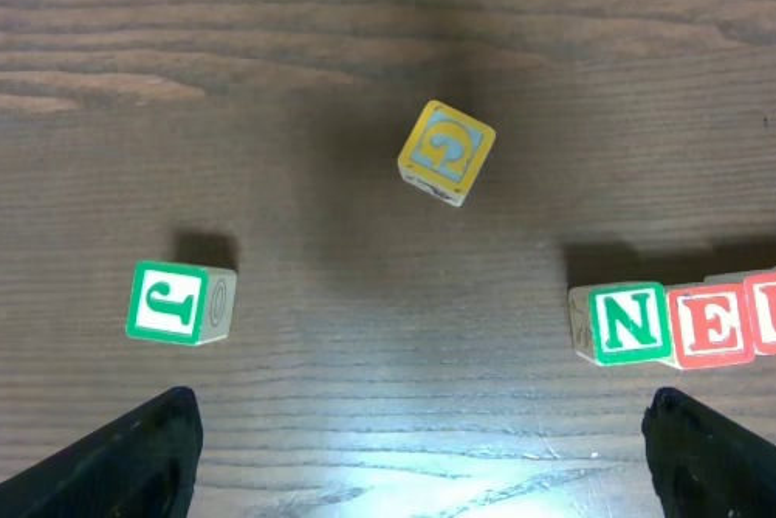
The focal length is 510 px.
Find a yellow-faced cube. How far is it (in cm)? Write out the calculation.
Position in the image: (448, 146)
Opposite edges: (425, 189), (464, 115)
Apparent size = √((464 − 425)² + (189 − 115)²) = 84 px
Real size ≈ 3.3 cm
Distance from the camera = focal length × real size ÷ apparent size = 510 × 3.3 ÷ 84 = 20.0 cm
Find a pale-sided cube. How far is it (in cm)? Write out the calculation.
Position in the image: (183, 300)
Opposite edges: (176, 343), (185, 266)
Apparent size = √((185 − 176)² + (343 − 266)²) = 78 px
Real size ≈ 3.0 cm
Distance from the camera = focal length × real size ÷ apparent size = 510 × 3.0 ÷ 78 = 19.6 cm
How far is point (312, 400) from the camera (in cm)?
22.2
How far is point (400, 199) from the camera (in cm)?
22.8
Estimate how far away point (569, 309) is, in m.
0.221
